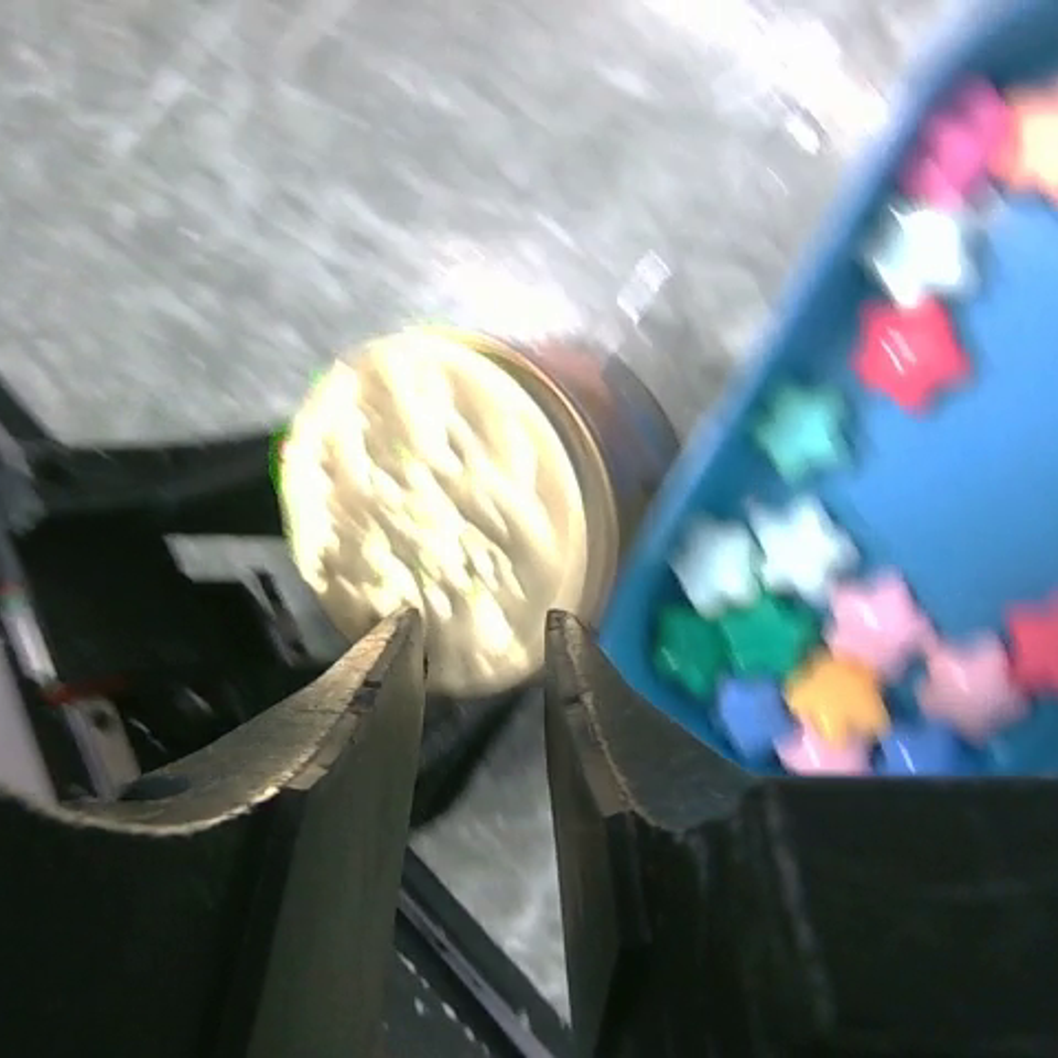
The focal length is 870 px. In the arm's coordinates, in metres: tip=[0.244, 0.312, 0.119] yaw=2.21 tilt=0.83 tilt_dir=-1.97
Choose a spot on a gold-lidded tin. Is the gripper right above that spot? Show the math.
Gold-lidded tin: at (578, 435)
Where the gripper would land: (596, 572)
Error right in the image ≈ -0.001 m
Error up in the image ≈ 0.031 m
Image right, in the arm's axes = (cos(yaw), sin(yaw)) = (cos(2.21), sin(2.21)) = (-0.597, 0.803)
Image up, in the arm's axes = (-sin(yaw), cos(yaw)) = (-0.803, -0.597)
Move = error right × image right + error up × image up = -0.001 × (-0.597, 0.803) + 0.031 × (-0.803, -0.597) = (-0.024, -0.019) m
New position = tip + move = (0.244, 0.312) + (-0.024, -0.019) = (0.220, 0.293) m
Length of the move = √((-0.024)² + (-0.019)²) = 0.031 m
Lined up (within 0.02 m)? 0.031 ≥ 0.02, so no
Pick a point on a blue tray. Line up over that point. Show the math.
Blue tray: at (981, 497)
Where the gripper would land: (596, 572)
Error right in the image ≈ 0.074 m
Error up in the image ≈ 0.015 m
Image right, in the arm's axes = (cos(yaw), sin(yaw)) = (cos(2.21), sin(2.21)) = (-0.597, 0.803)
Image up, in the arm's axes = (-sin(yaw), cos(yaw)) = (-0.803, -0.597)
Move = error right × image right + error up × image up = 0.074 × (-0.597, 0.803) + 0.015 × (-0.803, -0.597) = (-0.056, 0.050) m
New position = tip + move = (0.244, 0.312) + (-0.056, 0.050) = (0.188, 0.362) m
Length of the move = √((-0.056)² + 0.050²) = 0.075 m
Lined up before the move (within 0.02 m)? 0.075 ≥ 0.02, so no
